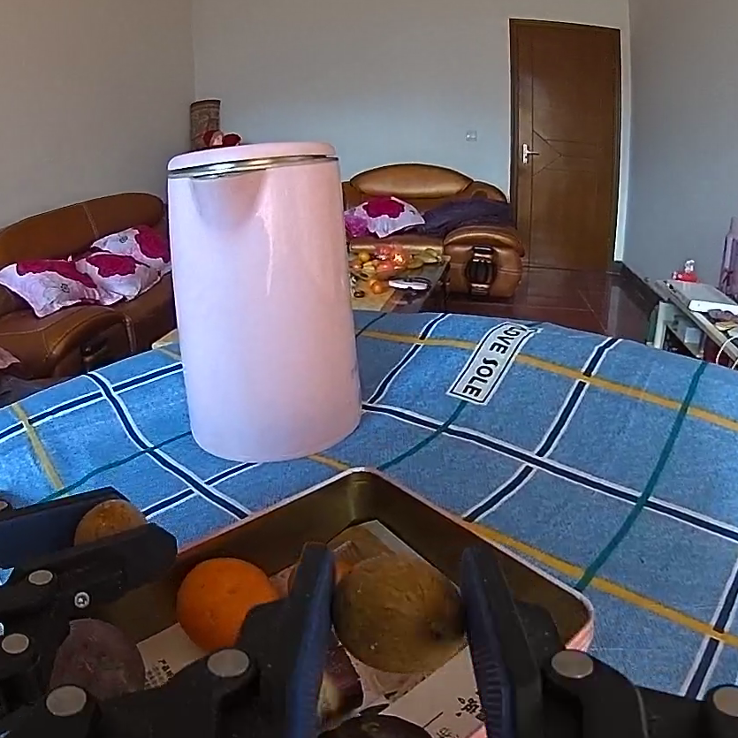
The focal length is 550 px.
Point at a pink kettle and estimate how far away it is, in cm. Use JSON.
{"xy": [256, 216], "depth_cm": 30.6}
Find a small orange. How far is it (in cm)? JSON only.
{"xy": [217, 594], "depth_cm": 21.5}
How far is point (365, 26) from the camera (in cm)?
335.5
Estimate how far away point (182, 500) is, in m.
0.332
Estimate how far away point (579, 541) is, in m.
0.291
